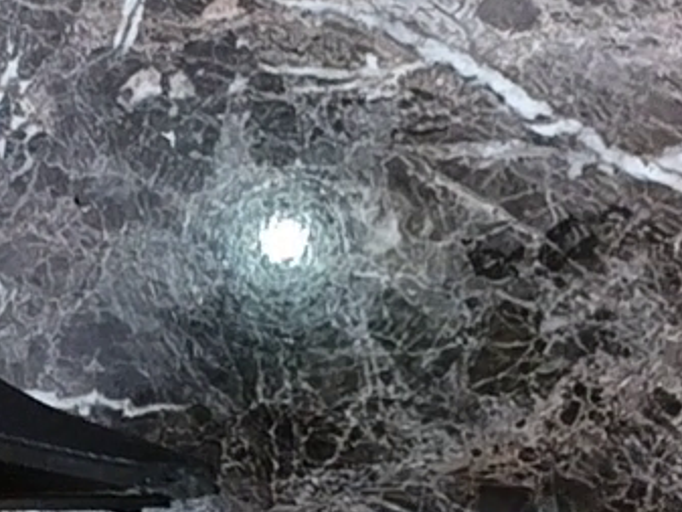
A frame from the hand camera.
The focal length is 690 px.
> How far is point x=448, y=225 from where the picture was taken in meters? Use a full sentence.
As far as I can tell, point x=448, y=225 is 0.167 metres from the camera.
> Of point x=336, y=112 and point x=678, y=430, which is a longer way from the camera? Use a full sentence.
Looking at point x=336, y=112 and point x=678, y=430, the one further back is point x=336, y=112.
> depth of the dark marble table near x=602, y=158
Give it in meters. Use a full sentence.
The camera is separated from the dark marble table near x=602, y=158 by 0.157 metres.
